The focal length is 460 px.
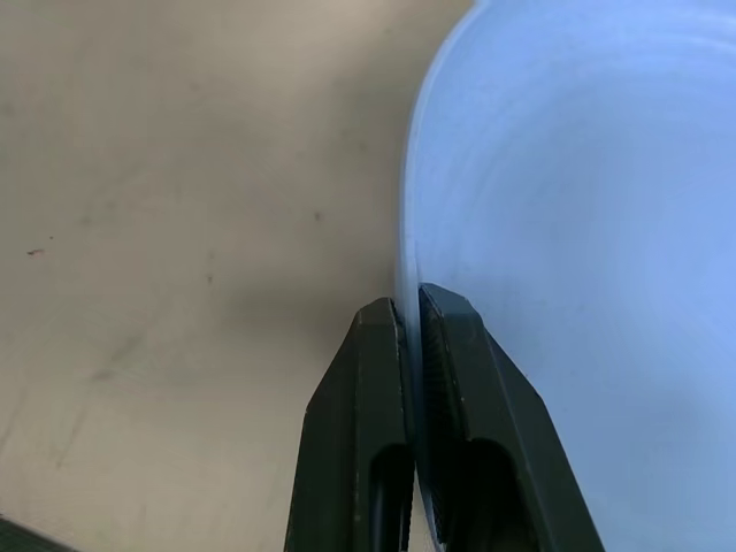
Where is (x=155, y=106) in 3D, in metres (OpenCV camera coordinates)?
(-0.056, -0.045, 0.121)

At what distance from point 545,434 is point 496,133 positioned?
8.3 cm

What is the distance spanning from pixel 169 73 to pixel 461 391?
114 mm

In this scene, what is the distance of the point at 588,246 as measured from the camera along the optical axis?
0.117 m

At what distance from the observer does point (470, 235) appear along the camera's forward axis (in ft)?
0.375

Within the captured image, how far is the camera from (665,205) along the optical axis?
0.123 meters

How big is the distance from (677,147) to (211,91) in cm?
13.2

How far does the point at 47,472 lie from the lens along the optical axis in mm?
105

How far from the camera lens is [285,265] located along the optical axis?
4.62 inches

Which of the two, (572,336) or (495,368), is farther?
(572,336)

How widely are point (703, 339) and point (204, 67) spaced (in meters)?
0.150

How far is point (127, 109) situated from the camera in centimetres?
12.0

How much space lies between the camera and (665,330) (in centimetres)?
11.5

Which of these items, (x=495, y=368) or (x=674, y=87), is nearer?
(x=495, y=368)

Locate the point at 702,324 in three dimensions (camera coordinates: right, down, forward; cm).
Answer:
(8.6, 1.3, 11.6)

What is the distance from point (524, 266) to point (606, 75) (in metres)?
0.064

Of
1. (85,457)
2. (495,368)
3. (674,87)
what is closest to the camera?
(495,368)

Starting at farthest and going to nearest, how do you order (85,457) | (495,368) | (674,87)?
(674,87)
(85,457)
(495,368)

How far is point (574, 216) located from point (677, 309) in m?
0.035

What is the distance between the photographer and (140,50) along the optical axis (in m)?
0.123

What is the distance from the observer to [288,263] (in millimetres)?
117

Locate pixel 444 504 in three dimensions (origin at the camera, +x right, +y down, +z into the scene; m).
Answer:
(0.012, 0.034, 0.068)
